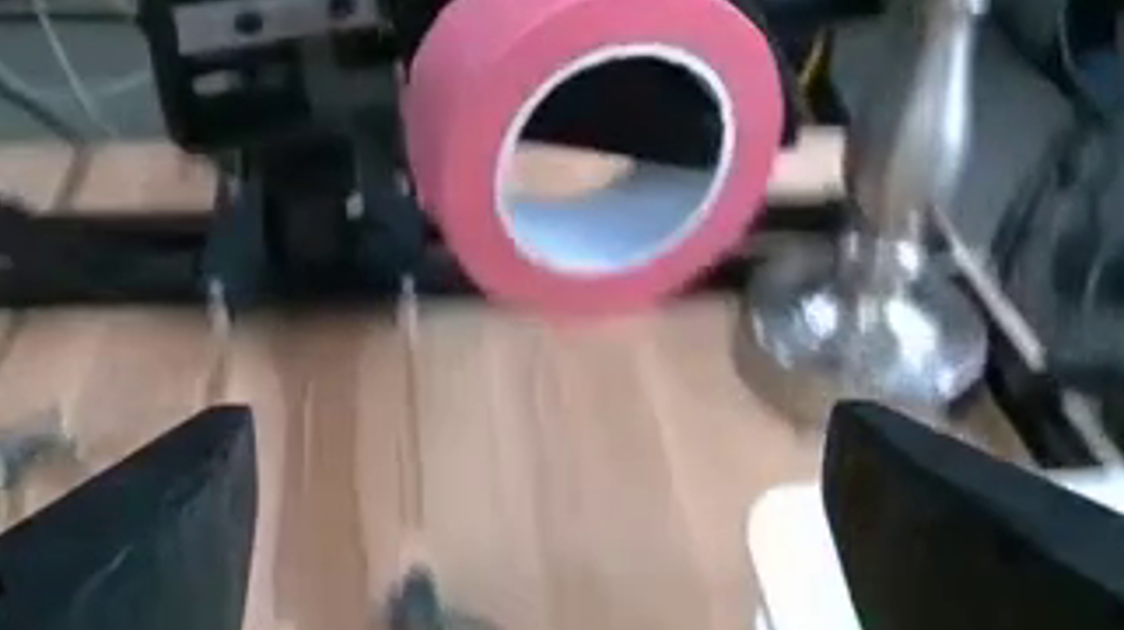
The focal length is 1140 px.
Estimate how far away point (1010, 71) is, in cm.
288.4
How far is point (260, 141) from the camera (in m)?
0.26
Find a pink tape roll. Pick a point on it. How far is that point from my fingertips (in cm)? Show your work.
Where the fingertips would meet: pixel (560, 441), depth ≈ 10.9 cm
Pink tape roll: pixel (590, 5), depth ≈ 17.2 cm
Ahead = object depth − fingertip depth = 17.2 − 10.9 = 6.3 cm
Right of the fingertips ≈ 1.1 cm
Down from the fingertips ≈ -5.5 cm
Straight-line distance = √(ahead² + right² + down²) = √(6.3² + 1.1² + (-5.5)²) = 8.4 cm
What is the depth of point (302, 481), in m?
0.55
